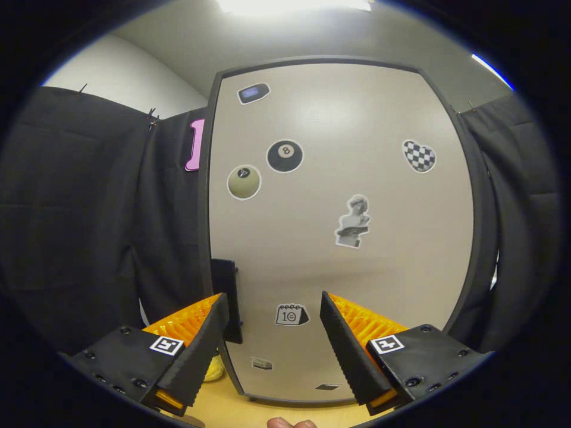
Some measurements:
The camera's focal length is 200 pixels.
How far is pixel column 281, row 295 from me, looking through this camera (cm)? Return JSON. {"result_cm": 21.4}
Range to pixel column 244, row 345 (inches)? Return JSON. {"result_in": 8.7}
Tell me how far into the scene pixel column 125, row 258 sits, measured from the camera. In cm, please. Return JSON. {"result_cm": 70.2}
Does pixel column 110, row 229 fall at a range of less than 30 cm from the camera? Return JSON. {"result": false}
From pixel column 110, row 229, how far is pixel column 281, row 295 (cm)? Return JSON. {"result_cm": 105.4}
